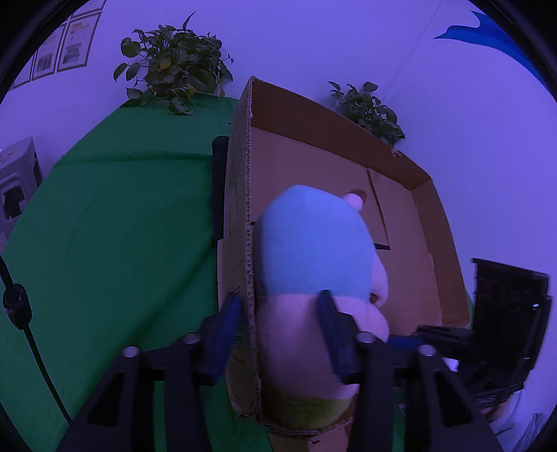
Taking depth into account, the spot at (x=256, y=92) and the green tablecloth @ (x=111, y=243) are 27 cm apart.
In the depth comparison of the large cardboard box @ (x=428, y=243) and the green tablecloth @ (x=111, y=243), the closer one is the green tablecloth.
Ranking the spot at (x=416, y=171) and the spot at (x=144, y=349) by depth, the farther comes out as the spot at (x=416, y=171).
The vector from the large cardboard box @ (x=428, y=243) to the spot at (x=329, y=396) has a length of 46 cm.
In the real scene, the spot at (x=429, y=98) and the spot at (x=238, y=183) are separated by 120 cm, point to point.
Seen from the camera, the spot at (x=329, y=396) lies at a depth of 9 cm.
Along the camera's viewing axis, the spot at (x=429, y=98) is 71 cm out.
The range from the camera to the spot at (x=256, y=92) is 24 cm.
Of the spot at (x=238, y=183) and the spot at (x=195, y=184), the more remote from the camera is the spot at (x=195, y=184).
